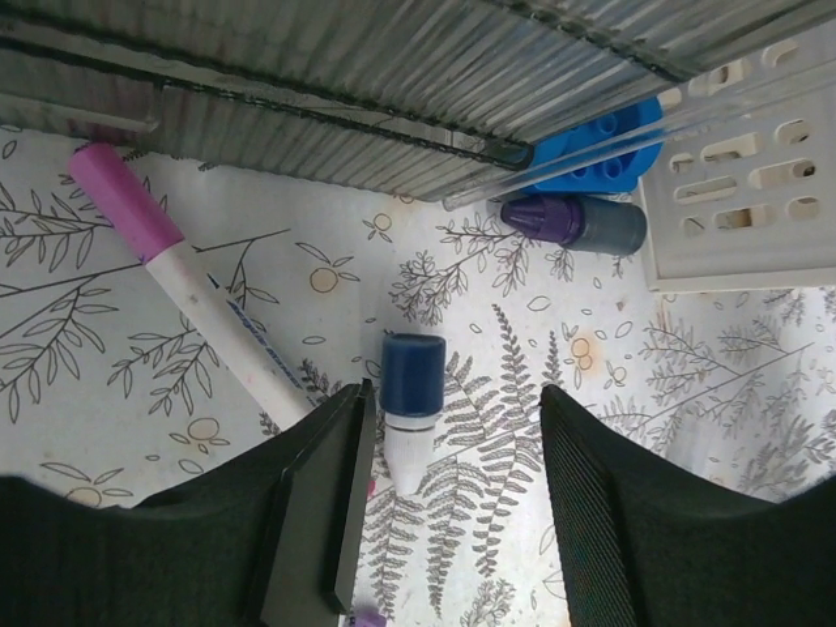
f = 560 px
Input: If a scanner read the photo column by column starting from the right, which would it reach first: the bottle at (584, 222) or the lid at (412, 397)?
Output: the bottle
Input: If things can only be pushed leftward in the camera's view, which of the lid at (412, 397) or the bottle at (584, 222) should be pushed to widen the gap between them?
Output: the lid
